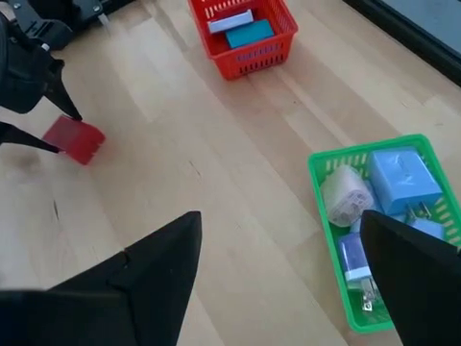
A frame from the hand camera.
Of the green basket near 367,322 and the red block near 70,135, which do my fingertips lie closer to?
The green basket
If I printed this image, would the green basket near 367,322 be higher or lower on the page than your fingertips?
Lower
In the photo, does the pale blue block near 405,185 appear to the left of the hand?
No
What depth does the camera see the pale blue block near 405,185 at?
Approximately 26.9 cm
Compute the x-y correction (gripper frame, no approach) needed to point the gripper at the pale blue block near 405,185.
Right by 11.8 cm / down by 5.1 cm
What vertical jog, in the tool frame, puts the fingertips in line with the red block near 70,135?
Down by 3.6 cm
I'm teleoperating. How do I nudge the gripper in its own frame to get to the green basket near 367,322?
Right by 7.3 cm / down by 13.2 cm / forward by 8.2 cm
